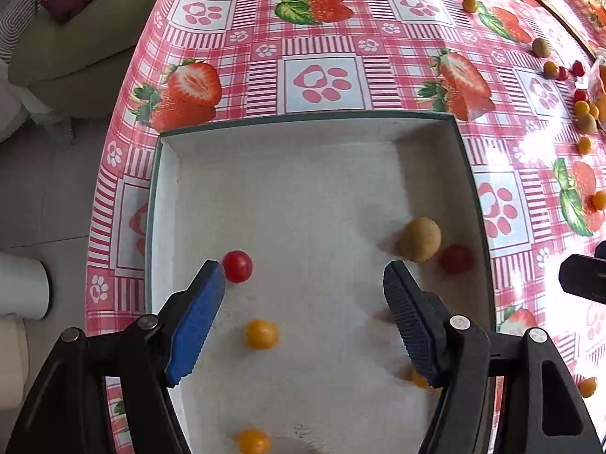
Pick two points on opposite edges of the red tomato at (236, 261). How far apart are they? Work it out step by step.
Actual span ≈ 2.1 cm
Opposite edges: (232, 250), (243, 282)
Span in the image = √((243 − 232)² + (282 − 250)²) = 34 px
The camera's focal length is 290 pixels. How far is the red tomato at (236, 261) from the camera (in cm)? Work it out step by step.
Depth = focal length × actual span ÷ span in the image = 290 × 2.1 ÷ 34 = 17.9 cm
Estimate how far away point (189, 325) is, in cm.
7.7
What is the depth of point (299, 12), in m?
0.273
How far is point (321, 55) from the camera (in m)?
0.247
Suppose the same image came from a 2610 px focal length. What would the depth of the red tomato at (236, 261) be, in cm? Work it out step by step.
Depth = focal length × actual span ÷ span in the image = 2610 × 2.1 ÷ 34 = 161.2 cm
